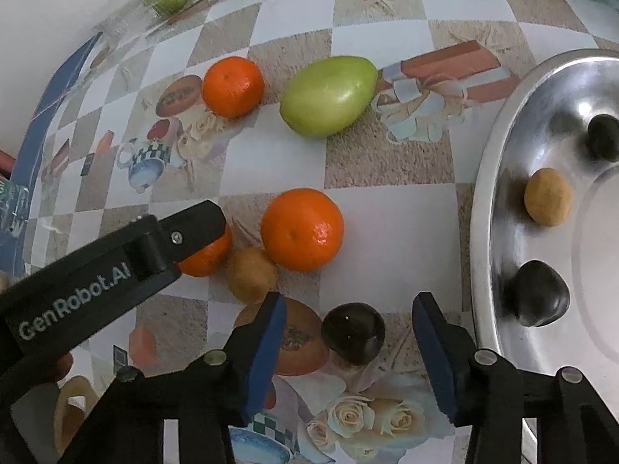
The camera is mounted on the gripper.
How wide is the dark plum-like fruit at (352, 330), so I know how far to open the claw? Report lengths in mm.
26 millimeters
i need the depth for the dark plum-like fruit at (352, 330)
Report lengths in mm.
118 millimeters
